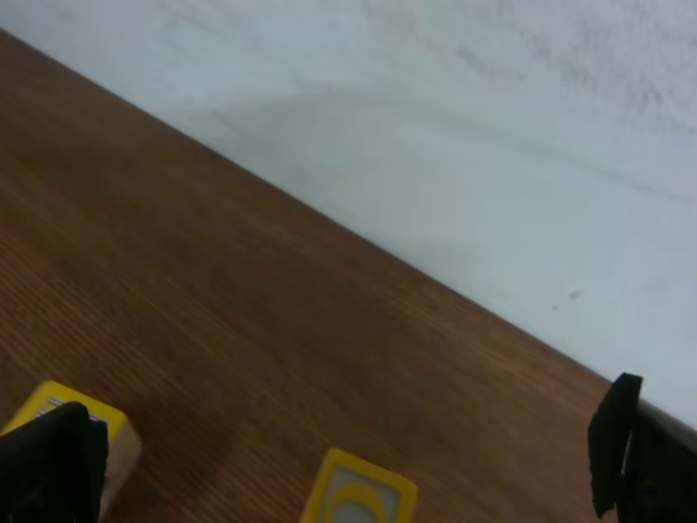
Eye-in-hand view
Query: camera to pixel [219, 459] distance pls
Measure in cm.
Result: About 17.1 cm from the camera.
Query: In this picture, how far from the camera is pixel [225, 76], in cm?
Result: That's 23.4 cm.
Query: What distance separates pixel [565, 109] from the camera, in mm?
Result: The camera is 158 mm from pixel [565, 109].
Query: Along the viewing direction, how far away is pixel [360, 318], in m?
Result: Around 0.220 m.
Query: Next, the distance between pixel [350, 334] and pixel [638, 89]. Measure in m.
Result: Estimated: 0.139 m.
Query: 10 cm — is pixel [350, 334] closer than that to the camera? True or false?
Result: False.
